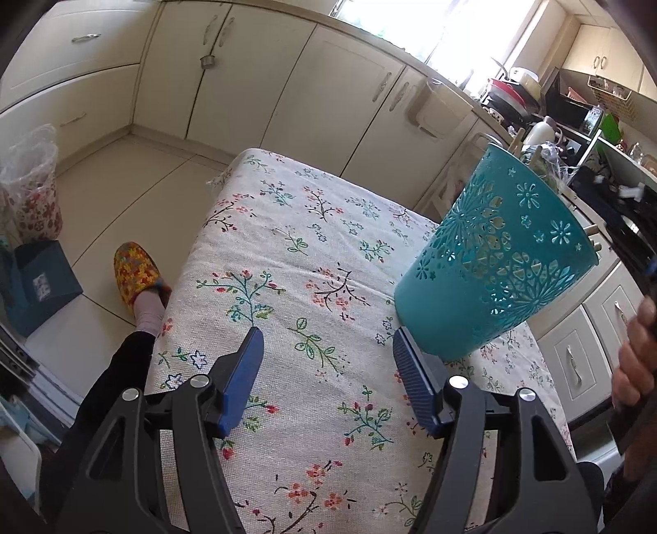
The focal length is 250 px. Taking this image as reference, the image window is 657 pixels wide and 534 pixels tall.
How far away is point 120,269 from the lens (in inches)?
16.65

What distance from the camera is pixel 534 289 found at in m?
0.12

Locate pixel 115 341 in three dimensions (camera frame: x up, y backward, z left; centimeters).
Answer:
(-16.8, -40.0, 47.2)

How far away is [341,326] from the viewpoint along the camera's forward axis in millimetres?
175

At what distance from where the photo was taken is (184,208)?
0.76 meters

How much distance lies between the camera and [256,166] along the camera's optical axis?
0.866ft

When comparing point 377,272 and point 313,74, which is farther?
point 313,74

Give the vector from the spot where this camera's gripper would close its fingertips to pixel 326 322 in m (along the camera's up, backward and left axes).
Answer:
(-0.003, -0.040, 0.000)

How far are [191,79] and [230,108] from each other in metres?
0.24

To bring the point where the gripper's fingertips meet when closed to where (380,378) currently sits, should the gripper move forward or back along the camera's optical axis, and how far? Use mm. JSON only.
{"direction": "forward", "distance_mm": 28}

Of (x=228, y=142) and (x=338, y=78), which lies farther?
(x=228, y=142)

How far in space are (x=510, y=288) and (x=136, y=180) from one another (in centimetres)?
109.1

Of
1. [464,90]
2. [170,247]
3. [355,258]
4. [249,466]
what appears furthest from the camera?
[464,90]

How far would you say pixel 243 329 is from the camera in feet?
0.45

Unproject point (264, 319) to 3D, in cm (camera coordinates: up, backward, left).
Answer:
(-3.2, -15.0, 3.8)

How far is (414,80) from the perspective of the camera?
2.382ft

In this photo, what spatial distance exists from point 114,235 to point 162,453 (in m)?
0.76

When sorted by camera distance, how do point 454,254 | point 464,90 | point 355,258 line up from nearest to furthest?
point 454,254 → point 355,258 → point 464,90

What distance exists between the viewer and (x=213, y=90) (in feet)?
2.56

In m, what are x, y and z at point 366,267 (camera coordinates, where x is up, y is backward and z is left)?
(-0.001, -0.237, -0.038)

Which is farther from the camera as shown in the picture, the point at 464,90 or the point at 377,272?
the point at 464,90

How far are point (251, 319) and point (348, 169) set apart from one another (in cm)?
99.3

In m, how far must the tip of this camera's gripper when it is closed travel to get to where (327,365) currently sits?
0.03

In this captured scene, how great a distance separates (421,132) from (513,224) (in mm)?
950

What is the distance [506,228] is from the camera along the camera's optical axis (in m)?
0.13

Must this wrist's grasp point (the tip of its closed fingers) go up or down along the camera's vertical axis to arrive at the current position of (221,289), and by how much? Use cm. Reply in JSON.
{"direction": "up", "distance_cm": 2.1}
